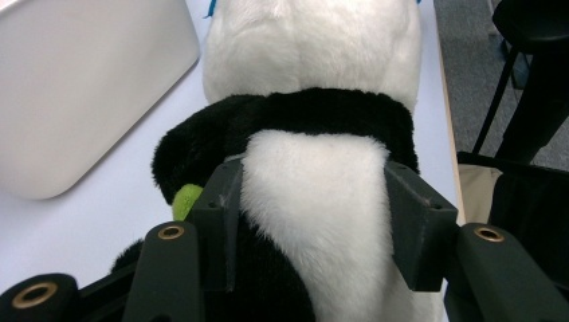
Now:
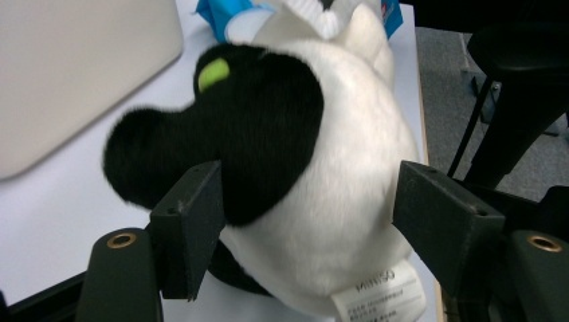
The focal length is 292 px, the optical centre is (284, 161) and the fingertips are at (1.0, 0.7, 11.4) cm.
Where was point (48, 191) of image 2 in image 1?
[92, 204]
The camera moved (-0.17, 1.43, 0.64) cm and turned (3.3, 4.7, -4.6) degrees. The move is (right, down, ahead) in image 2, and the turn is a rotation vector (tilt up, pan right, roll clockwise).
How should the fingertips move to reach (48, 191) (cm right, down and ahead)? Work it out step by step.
Same point in image 1: (92, 204)
Lens distortion: small
Without the rotation = (92, 204) rotated by (-3.3, -4.7, 4.6) degrees = (50, 207)
Shift in y = 207 − 191 = 16 px
Pixels from centre = 207 − 161 = 46 px
Depth = (focal length × move down − pixels from centre × move ahead) / shift = (292 × 1.43 − 46 × 0.64) / 16 = (417.56 − 29.44) / 16 = 388.12 / 16 = 24.3 cm
Right of the camera ≈ -19.8 cm
Down from the camera ≈ 2.5 cm
Offset = (right, down, depth) − fingertips = (-19.8, 2.5, 24.3) − (1.0, 0.7, 11.4) = (-20.8, 1.8, 12.9) cm
Would closing now pinch that exact spot? no
